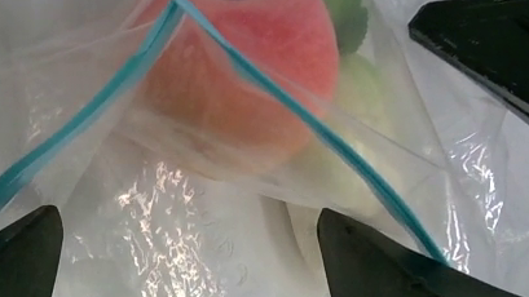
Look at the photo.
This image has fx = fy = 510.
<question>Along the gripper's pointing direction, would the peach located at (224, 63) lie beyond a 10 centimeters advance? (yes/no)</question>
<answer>no</answer>
